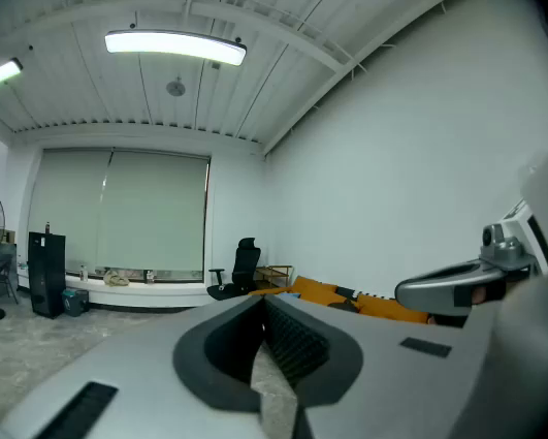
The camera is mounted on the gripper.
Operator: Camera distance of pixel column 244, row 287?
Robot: approx. 203.0 centimeters
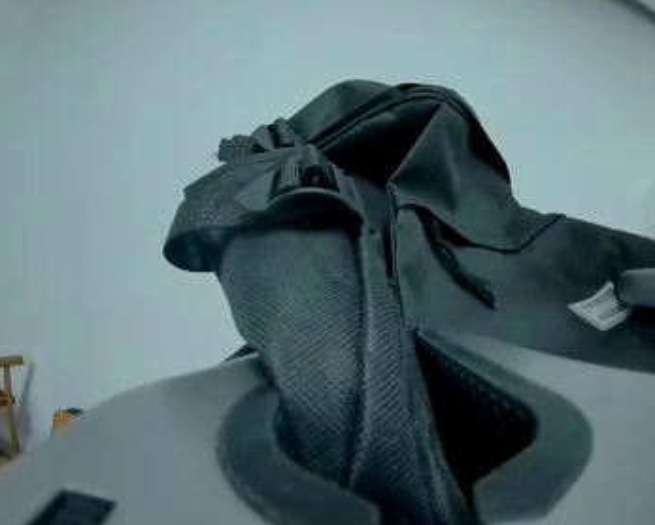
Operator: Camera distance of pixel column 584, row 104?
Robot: approx. 72.6 centimeters
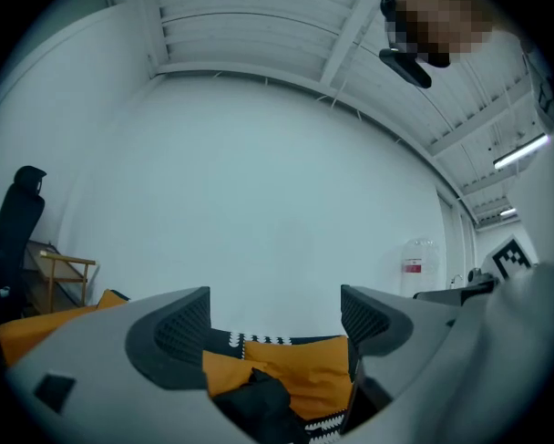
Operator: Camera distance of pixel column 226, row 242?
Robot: approx. 68.0 centimeters
